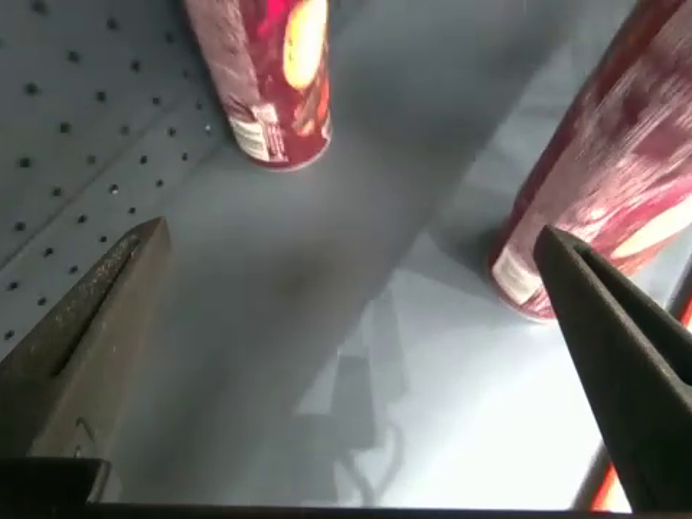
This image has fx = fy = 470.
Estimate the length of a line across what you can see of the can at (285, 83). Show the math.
Physical size ≈ 6.6 cm
Opposite edges: (215, 85), (328, 82)
Size in the image = √((328 - 215)² + (85 - 82)²) = 113 px
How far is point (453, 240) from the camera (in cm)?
28.7
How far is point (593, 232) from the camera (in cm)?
17.6
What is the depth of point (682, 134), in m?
0.12
